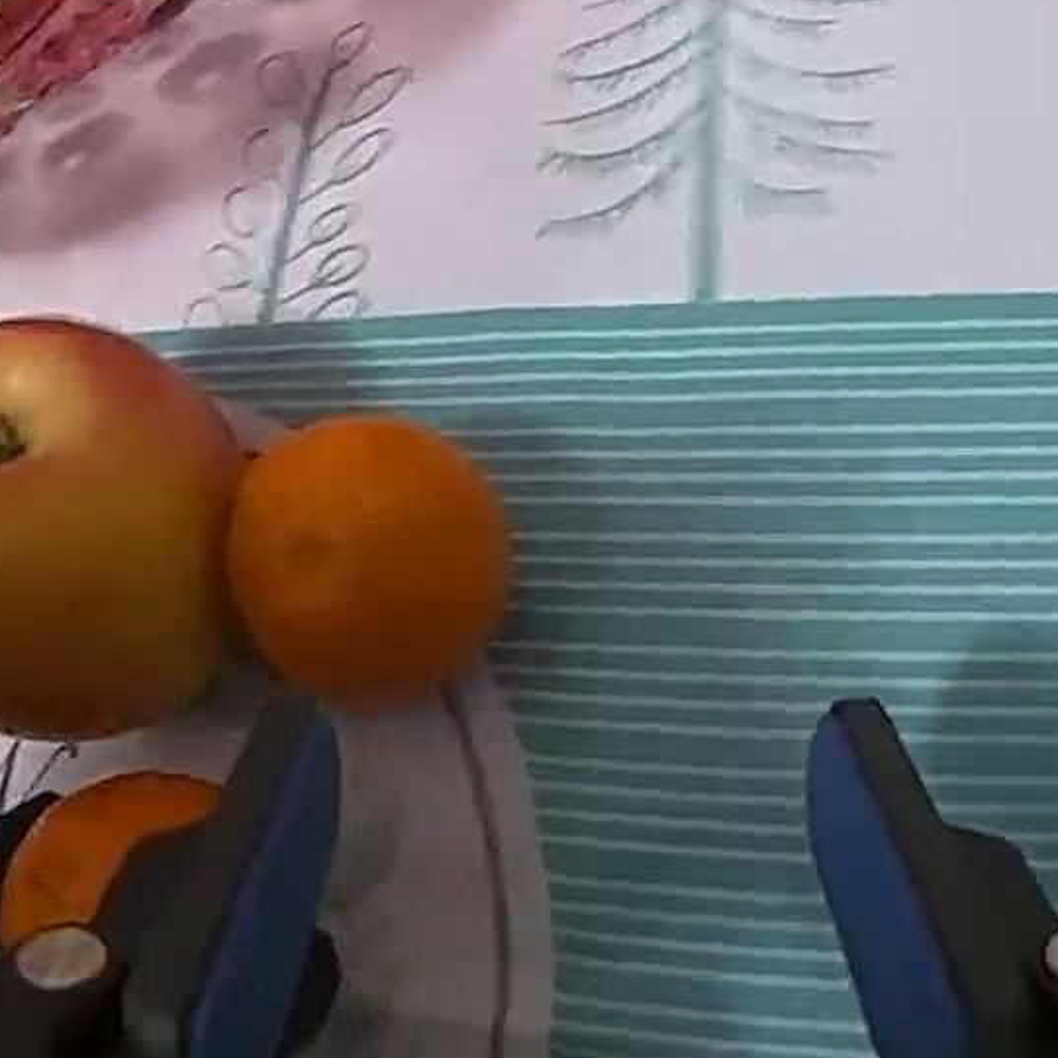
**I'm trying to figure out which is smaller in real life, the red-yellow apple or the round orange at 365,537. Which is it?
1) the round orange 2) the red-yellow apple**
1) the round orange

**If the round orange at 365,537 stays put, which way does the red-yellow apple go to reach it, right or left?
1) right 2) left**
1) right

